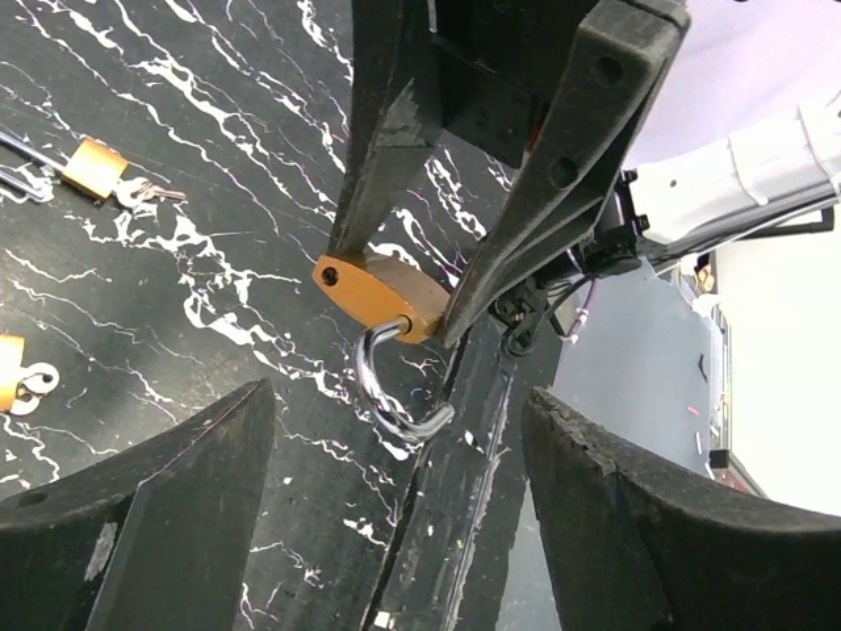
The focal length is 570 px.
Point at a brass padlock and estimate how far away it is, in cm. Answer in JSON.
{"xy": [381, 289], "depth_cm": 20.0}
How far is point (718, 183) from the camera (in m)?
0.46
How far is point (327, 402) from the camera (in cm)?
40.8
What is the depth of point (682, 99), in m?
0.72
